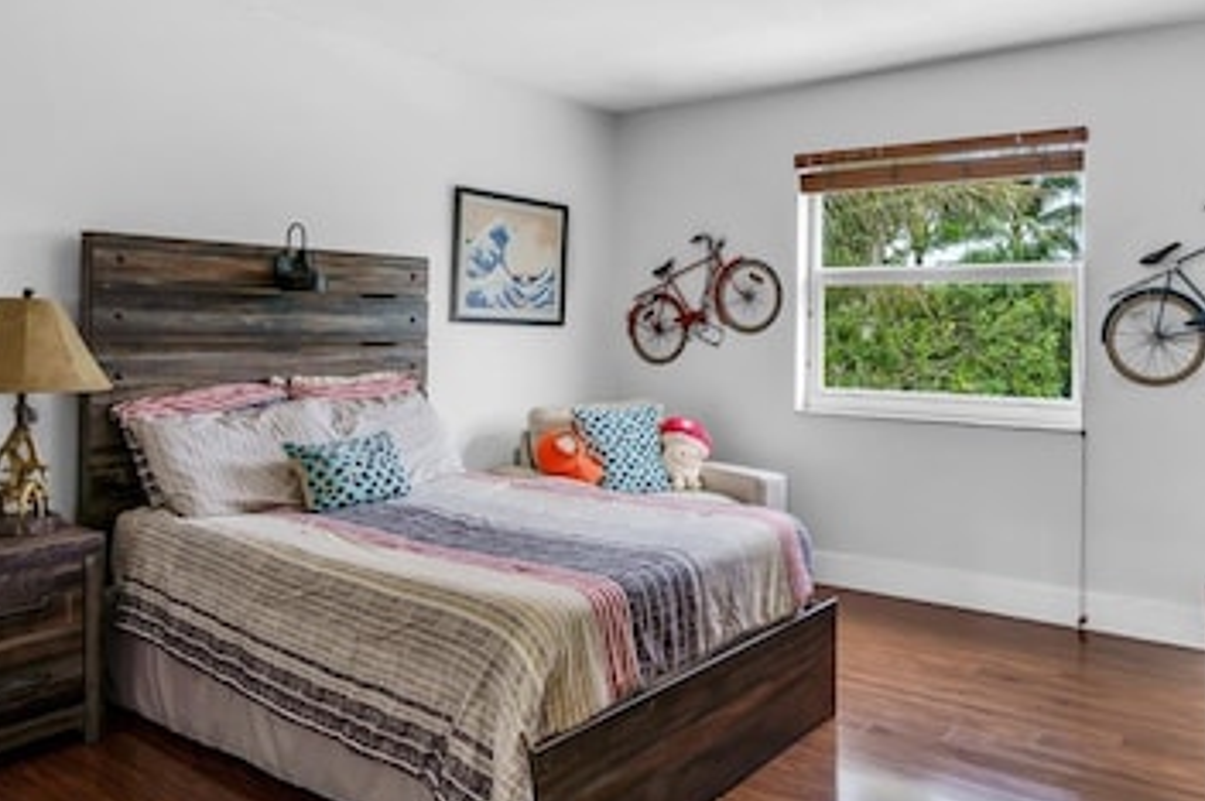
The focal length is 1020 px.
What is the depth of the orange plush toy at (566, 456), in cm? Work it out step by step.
Endpoints: (531, 461), (600, 461)
Physical size ≈ 31.3 cm
Size in the image = 600 − 531 = 69 px
Depth = focal length × physical size ÷ size in the image = 1020 × 31.3 ÷ 69 = 462.7 cm
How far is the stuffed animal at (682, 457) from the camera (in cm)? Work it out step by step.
Endpoints: (681, 415), (692, 491)
Physical size ≈ 35.8 cm
Size in the image = √((692 − 681)² + (491 − 415)²) = 77 px
Depth = focal length × physical size ÷ size in the image = 1020 × 35.8 ÷ 77 = 474.2 cm
